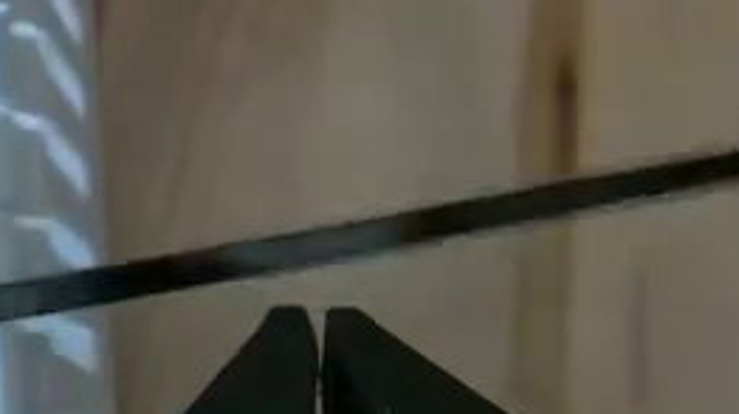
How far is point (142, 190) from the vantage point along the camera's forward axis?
6.17 inches

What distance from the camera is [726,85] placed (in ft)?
0.527

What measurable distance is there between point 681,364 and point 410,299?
0.041 meters

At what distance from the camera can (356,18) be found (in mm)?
165

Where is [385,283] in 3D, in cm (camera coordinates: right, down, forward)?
(0.2, 1.2, 15.2)

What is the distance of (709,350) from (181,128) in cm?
9.2

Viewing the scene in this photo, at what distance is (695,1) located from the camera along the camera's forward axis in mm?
165

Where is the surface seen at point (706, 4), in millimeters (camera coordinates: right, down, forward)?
(56, -35, 165)

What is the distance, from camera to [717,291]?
151 millimetres

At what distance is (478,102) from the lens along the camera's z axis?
0.526ft

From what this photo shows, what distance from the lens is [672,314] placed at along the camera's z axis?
150mm

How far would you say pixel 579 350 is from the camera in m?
0.149

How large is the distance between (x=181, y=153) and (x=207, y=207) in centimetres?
1.1

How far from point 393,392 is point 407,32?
0.095 meters

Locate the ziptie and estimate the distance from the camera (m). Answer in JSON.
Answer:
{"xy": [557, 207], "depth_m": 0.155}
